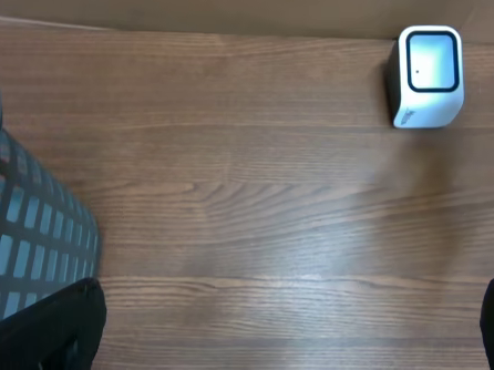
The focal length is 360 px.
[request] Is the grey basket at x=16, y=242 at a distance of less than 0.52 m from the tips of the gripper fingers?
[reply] Yep
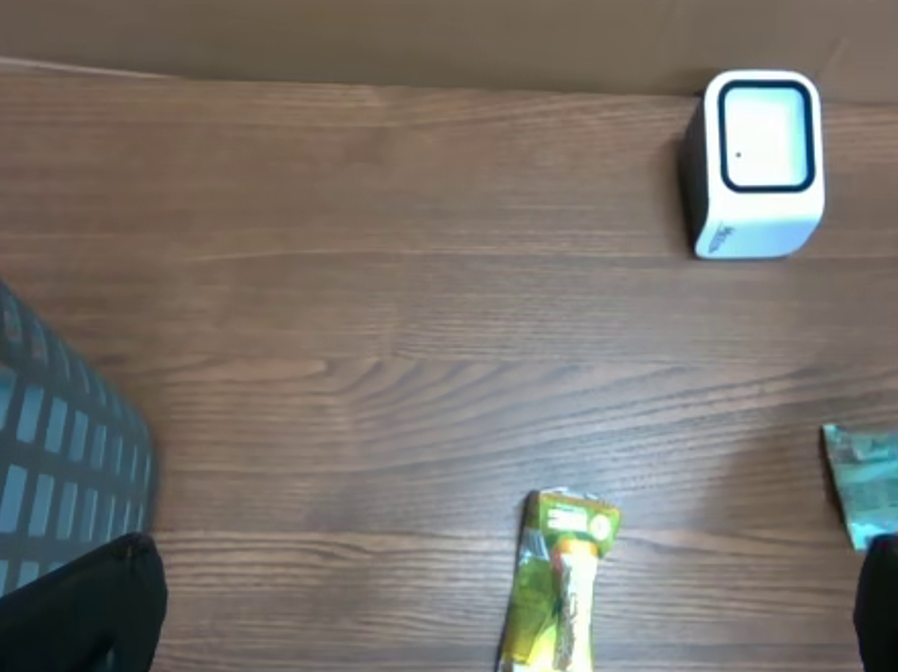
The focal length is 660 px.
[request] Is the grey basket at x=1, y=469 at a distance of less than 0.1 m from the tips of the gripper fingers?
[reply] Nope
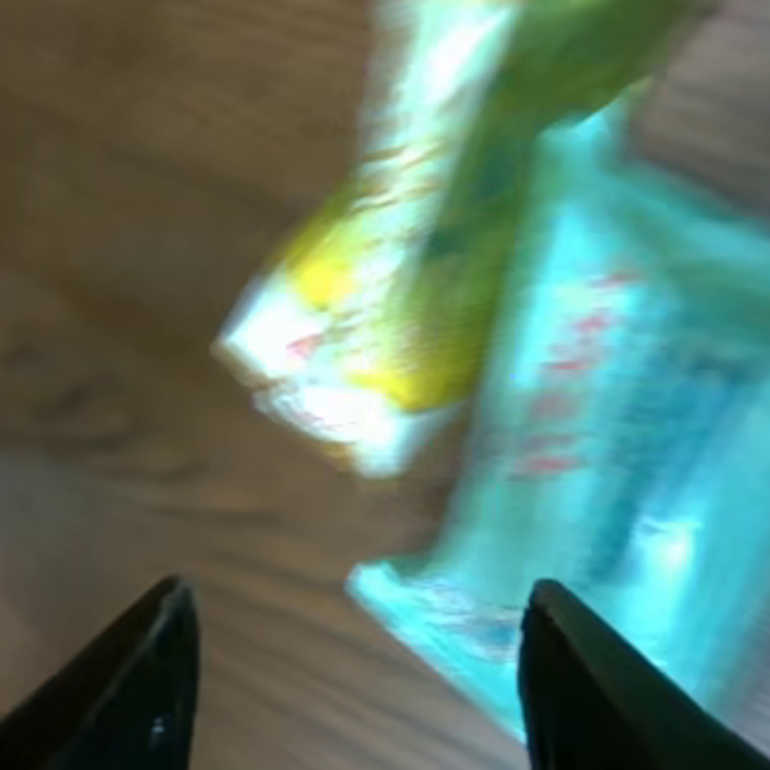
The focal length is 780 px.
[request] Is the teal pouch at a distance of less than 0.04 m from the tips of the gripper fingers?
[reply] Nope
